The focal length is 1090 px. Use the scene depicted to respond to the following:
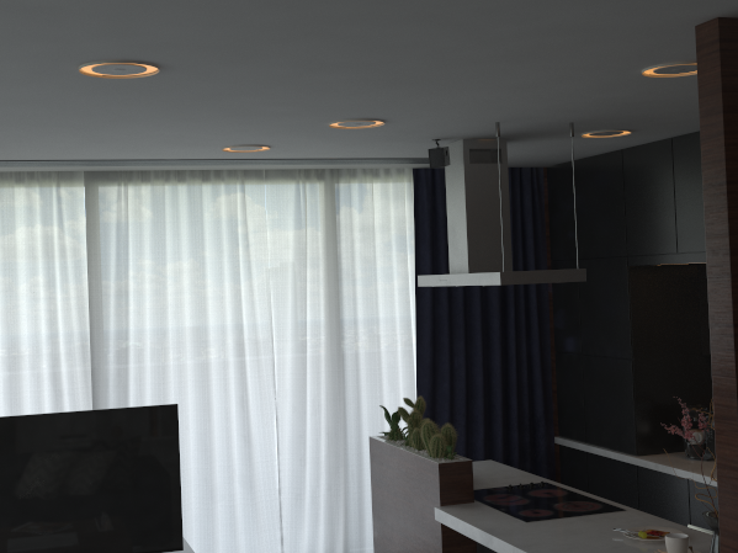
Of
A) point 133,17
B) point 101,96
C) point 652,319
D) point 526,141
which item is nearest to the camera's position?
point 133,17

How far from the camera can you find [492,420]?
7174mm

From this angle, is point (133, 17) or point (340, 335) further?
point (340, 335)

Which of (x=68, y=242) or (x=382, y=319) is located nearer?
(x=68, y=242)

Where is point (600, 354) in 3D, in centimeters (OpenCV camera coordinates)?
(141, 47, 669)

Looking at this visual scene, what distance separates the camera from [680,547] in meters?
4.07

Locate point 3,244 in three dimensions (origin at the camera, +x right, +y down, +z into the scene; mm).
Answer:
(-2116, -186, 6251)

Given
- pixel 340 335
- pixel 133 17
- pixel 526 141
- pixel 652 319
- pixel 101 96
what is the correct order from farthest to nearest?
pixel 340 335
pixel 652 319
pixel 526 141
pixel 101 96
pixel 133 17

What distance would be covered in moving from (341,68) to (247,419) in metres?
3.50

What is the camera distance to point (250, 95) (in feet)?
13.2

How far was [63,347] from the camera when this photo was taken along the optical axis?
6.40 m

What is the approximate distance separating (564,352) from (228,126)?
128 inches

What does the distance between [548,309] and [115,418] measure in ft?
10.7

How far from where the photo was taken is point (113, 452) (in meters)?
5.14

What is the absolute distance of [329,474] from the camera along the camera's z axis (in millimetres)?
6867

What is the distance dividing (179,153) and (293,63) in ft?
7.66

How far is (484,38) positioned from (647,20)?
468 mm

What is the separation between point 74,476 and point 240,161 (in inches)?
79.3

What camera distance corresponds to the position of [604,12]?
2.97m

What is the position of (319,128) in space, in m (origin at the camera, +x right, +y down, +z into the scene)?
(-0.23, -0.68, 4.98)

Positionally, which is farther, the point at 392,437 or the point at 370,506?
the point at 370,506

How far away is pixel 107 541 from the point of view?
512 centimetres

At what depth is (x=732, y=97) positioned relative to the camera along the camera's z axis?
3078mm
